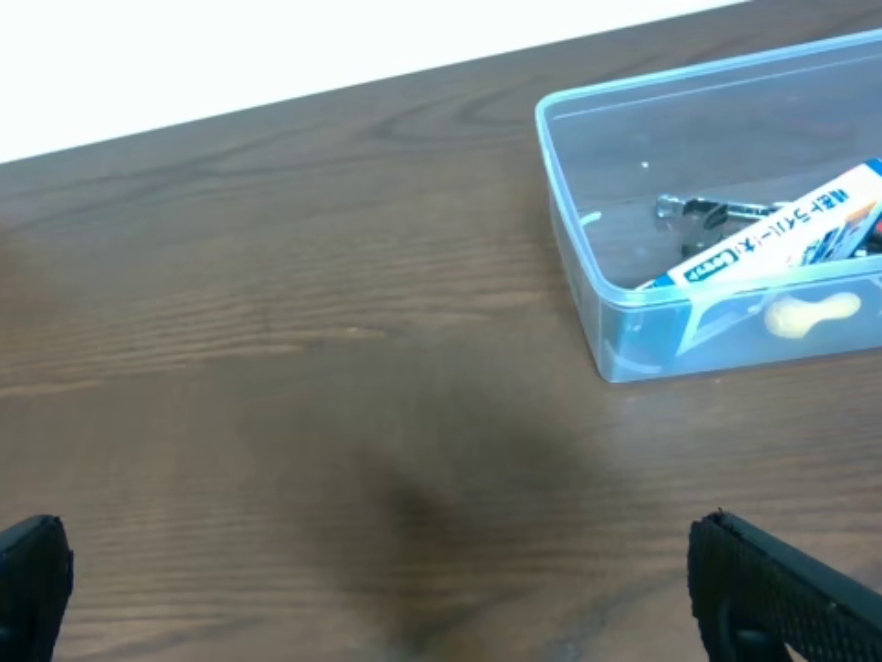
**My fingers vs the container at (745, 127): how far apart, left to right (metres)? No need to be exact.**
0.25 metres right, approximately.

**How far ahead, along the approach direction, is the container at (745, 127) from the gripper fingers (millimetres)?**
Close to 370 millimetres.

